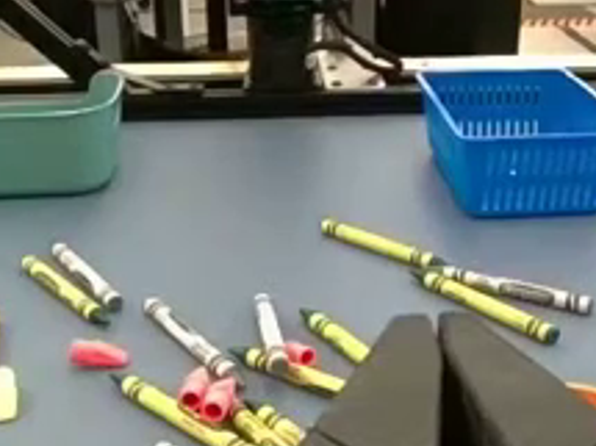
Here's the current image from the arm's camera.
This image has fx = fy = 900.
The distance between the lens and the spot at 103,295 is 18 in.
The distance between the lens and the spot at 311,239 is 21 in.
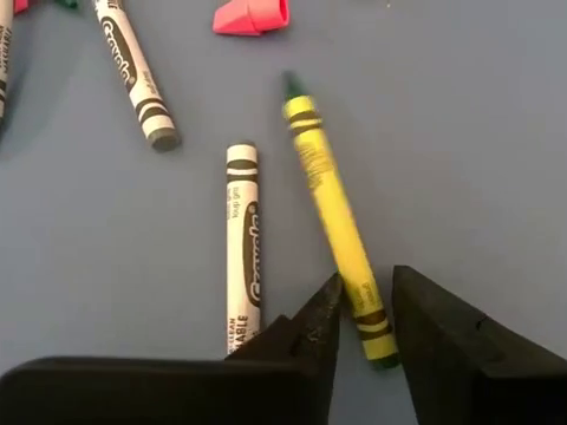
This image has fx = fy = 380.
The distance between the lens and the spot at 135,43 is 5 in.
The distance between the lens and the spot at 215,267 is 4 in.
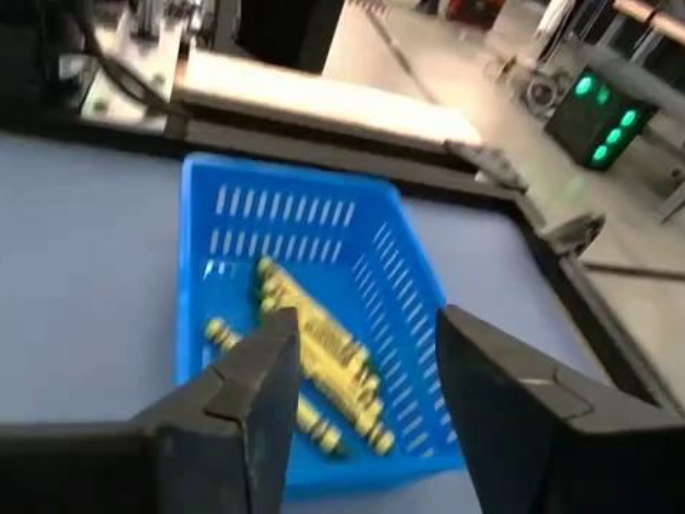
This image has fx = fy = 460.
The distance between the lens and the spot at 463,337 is 4 in.
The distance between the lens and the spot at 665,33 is 107 in.
